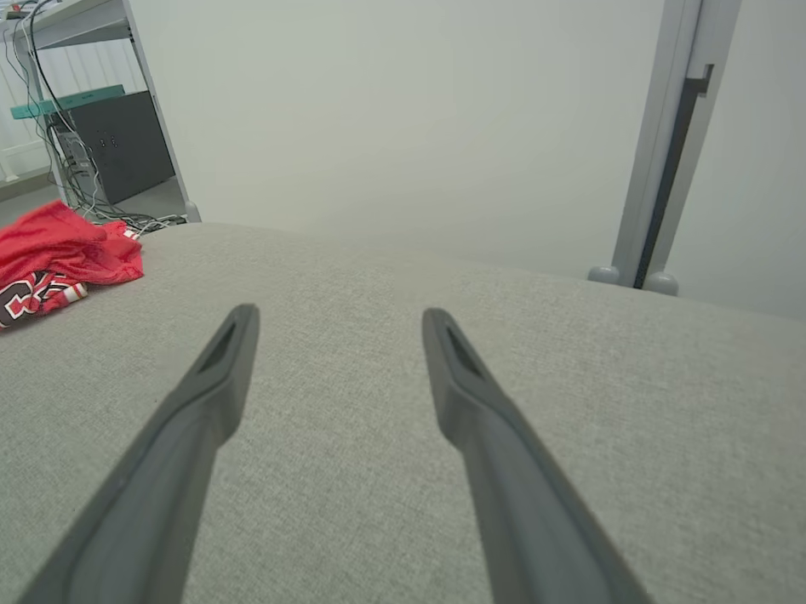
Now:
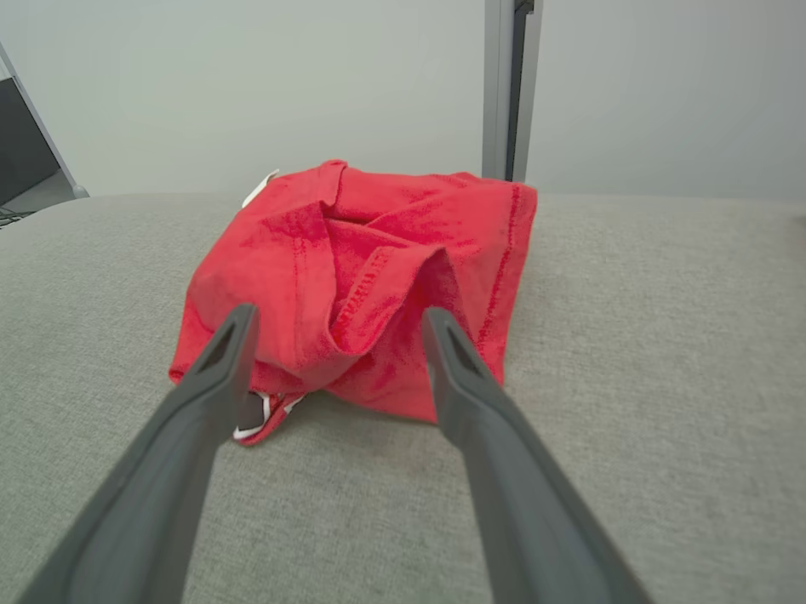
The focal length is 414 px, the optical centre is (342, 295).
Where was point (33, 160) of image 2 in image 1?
[151, 167]
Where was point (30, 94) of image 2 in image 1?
[162, 109]
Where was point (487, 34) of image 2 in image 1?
[646, 112]
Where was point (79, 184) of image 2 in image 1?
[191, 200]
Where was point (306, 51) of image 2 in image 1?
[440, 107]
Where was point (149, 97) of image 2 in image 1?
[273, 131]
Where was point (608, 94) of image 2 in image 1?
[781, 192]
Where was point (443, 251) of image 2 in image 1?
moved
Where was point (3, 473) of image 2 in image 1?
hidden
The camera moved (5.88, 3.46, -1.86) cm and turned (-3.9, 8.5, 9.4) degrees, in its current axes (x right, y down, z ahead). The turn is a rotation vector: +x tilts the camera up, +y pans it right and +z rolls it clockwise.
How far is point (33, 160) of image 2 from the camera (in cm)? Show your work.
Match in image 1: (151, 167)
Lens distortion: small
With the camera's turn undone = (151, 167) rotated by (3.9, -8.5, -9.4) degrees = (41, 165)
Disparity in x = 41 - 33 = 8 px, too small to triangulate
Depth by eye ~ 190.7 cm
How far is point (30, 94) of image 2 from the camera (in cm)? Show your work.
Match in image 1: (162, 109)
Lens distortion: too large to triangulate
Depth by eye ~ 89.6 cm
